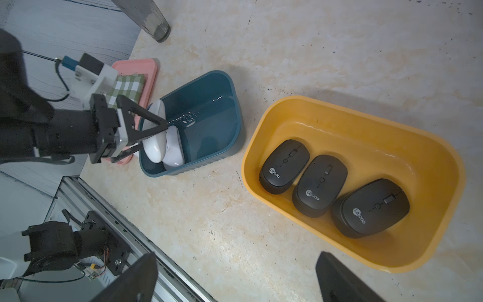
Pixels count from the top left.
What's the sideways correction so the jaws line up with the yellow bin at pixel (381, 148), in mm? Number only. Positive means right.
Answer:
+216
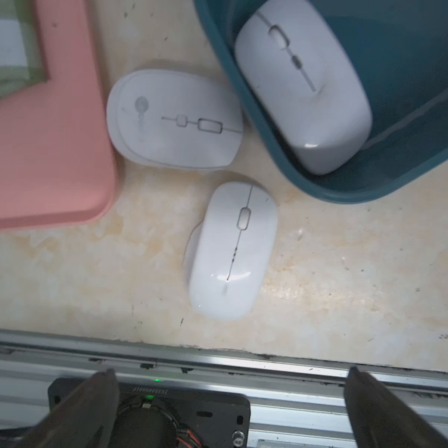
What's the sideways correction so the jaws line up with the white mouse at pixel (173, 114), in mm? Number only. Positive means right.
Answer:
-31
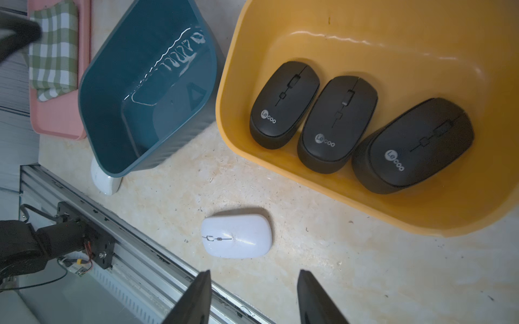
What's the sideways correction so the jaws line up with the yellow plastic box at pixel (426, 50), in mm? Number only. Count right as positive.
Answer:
+159
